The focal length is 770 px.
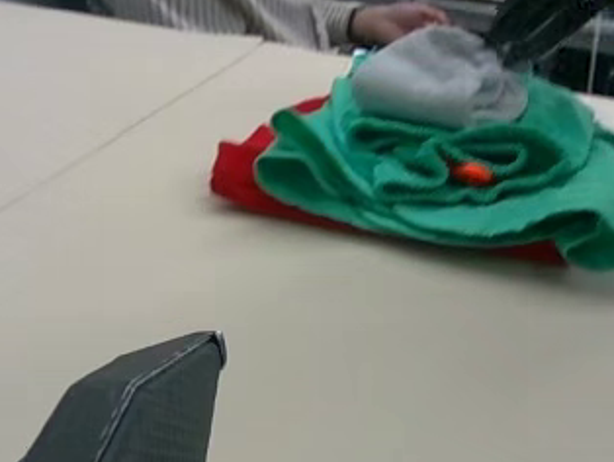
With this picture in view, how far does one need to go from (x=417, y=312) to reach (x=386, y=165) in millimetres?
107

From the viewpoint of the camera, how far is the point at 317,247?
408 millimetres

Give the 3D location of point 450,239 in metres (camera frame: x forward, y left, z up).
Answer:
(0.402, -0.076, -0.005)

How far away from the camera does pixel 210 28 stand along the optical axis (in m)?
1.008

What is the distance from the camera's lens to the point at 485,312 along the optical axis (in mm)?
357

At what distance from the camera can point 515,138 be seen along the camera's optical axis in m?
0.432

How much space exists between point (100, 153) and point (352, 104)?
0.529ft

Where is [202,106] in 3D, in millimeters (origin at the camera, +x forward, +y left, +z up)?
(603, 77, 93)

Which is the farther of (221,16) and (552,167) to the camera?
(221,16)

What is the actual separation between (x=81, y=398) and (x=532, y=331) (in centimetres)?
29.6

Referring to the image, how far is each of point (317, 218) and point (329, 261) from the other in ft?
0.146

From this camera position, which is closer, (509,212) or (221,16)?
(509,212)

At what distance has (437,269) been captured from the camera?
0.395 metres

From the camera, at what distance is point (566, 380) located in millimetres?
310

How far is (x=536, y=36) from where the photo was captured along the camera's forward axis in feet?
1.581

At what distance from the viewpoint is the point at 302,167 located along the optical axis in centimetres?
43.7

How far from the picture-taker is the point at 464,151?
1.436 feet

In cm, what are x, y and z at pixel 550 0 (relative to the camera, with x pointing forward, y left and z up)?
(47.2, -15.1, 14.3)

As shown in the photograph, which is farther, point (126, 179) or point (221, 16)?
point (221, 16)

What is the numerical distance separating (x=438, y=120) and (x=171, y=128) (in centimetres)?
19.9

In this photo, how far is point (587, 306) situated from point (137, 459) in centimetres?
33.3
